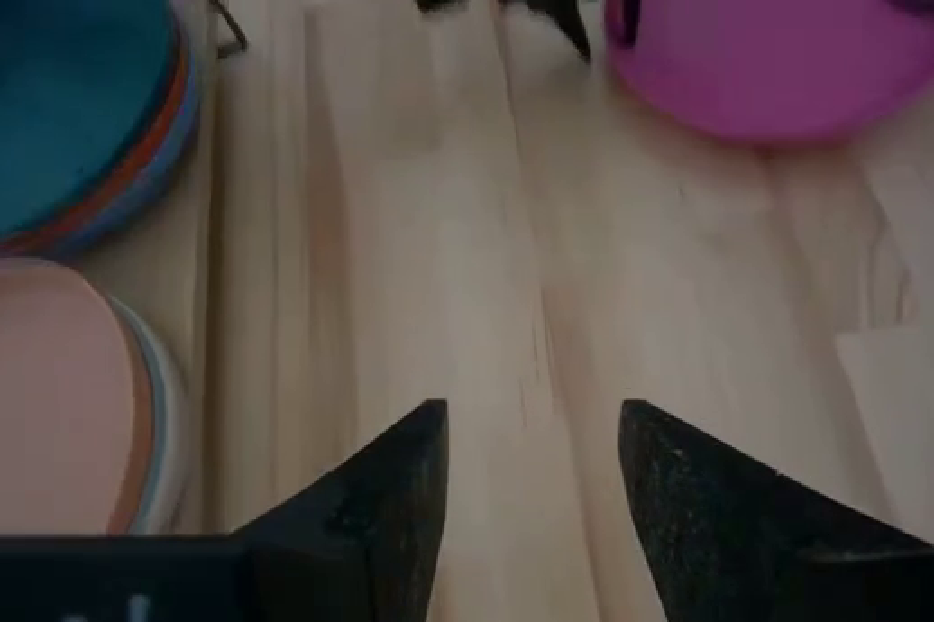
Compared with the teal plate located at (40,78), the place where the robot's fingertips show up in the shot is lower.
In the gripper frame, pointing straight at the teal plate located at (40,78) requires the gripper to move up.
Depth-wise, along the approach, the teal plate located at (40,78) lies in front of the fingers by 26.5 centimetres.
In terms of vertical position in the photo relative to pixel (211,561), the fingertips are further up.
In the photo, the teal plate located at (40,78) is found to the left of the gripper.
